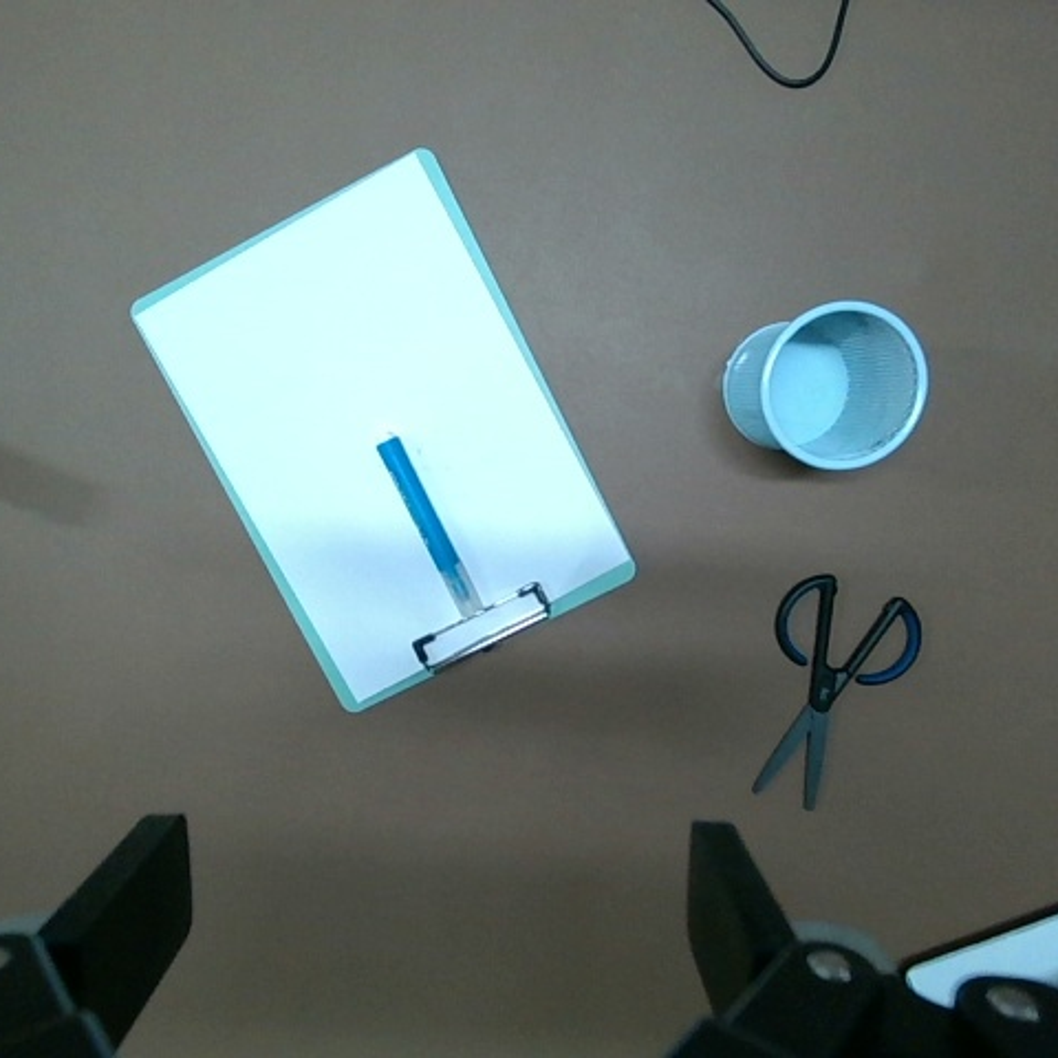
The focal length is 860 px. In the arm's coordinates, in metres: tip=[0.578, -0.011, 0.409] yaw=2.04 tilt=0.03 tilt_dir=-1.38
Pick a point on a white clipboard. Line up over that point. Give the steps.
White clipboard: pixel (322, 353)
Going straight down, the gripper lands at: (499, 556)
Gap right in the picture ≈ -0.112 m
Gap up in the picture ≈ 0.134 m
Picture right, in the arm's axes = (cos(yaw), sin(yaw)) = (cos(2.04), sin(2.04)) = (-0.452, 0.892)
Picture up, in the arm's axes = (-sin(yaw), cos(yaw)) = (-0.892, -0.452)
Move = gap right × picture right + gap up × picture up = -0.112 × (-0.452, 0.892) + 0.134 × (-0.892, -0.452) = (-0.069, -0.160) m
Goal = tip + move = (0.578, -0.011) + (-0.069, -0.160) = (0.509, -0.171) m
Distance to move = √((-0.069)² + (-0.160)²) = 0.174 m
Already lined up (within 0.02 m)? 0.174 ≥ 0.02, so no
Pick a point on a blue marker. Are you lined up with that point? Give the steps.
Blue marker: pixel (415, 514)
Going straight down, the gripper lands at: (499, 556)
Gap right in the picture ≈ -0.054 m
Gap up in the picture ≈ 0.029 m
Picture right, in the arm's axes = (cos(yaw), sin(yaw)) = (cos(2.04), sin(2.04)) = (-0.452, 0.892)
Picture up, in the arm's axes = (-sin(yaw), cos(yaw)) = (-0.892, -0.452)
Move = gap right × picture right + gap up × picture up = -0.054 × (-0.452, 0.892) + 0.029 × (-0.892, -0.452) = (-0.001, -0.061) m
Goal = tip + move = (0.578, -0.011) + (-0.001, -0.061) = (0.577, -0.072) m
Distance to move = √((-0.001)² + (-0.061)²) = 0.061 m
Lined up (within 0.02 m)? 0.061 ≥ 0.02, so no
